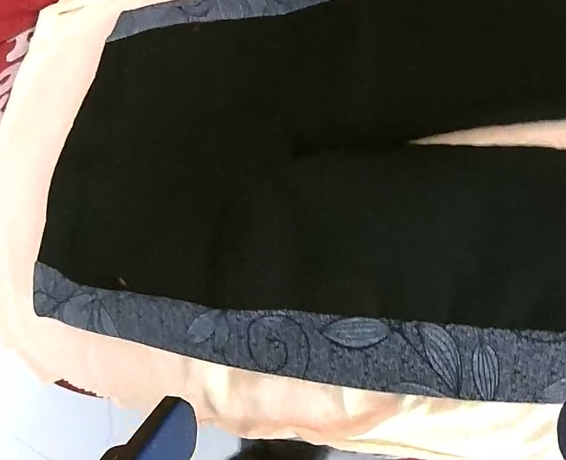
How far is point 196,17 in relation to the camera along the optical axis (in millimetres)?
437

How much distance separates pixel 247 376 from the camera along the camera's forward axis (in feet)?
1.175

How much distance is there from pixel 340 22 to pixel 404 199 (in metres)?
0.195

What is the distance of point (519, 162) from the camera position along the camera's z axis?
259 millimetres

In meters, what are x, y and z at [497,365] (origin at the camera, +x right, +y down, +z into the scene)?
(0.139, 0.089, 0.247)

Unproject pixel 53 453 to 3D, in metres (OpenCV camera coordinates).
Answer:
(-0.834, 0.708, 1.174)

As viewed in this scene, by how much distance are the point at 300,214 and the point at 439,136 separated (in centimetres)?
11.6

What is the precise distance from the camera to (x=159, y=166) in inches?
15.27

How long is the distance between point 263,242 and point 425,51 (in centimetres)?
19.9

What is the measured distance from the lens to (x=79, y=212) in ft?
1.339

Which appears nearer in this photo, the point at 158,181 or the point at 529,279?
the point at 529,279

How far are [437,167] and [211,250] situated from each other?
0.600ft

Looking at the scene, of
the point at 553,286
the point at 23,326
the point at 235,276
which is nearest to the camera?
the point at 553,286

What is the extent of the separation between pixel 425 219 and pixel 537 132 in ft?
0.354

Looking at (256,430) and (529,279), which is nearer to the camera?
(529,279)

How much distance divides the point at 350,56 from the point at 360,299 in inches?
8.06

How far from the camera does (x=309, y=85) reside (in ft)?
1.166

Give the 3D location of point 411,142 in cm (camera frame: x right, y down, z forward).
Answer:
(9.3, -6.7, 30.5)

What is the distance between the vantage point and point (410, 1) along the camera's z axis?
0.333 metres

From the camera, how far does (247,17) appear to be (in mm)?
420

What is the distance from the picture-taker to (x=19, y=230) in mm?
496

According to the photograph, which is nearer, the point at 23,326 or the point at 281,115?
the point at 281,115

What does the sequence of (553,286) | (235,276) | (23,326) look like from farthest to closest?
(23,326), (235,276), (553,286)
